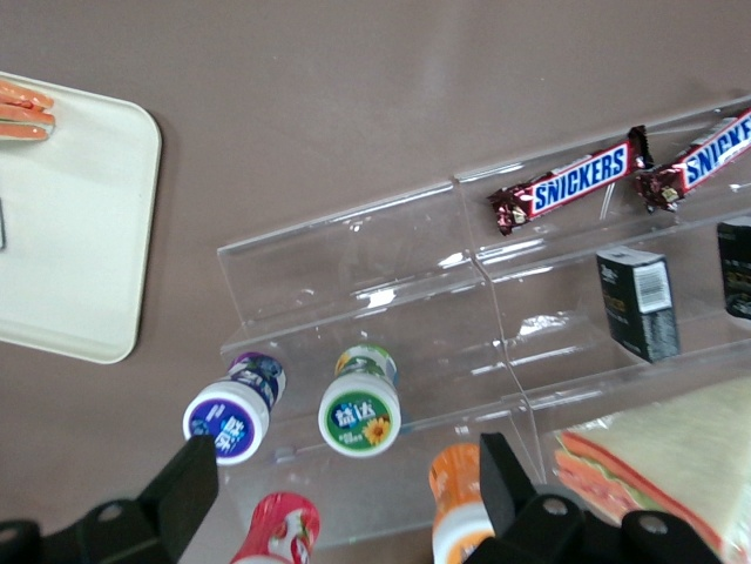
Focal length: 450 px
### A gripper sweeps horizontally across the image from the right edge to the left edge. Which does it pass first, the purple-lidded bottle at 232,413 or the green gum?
the green gum

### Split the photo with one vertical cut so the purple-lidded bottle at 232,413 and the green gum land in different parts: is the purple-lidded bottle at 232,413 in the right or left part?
left

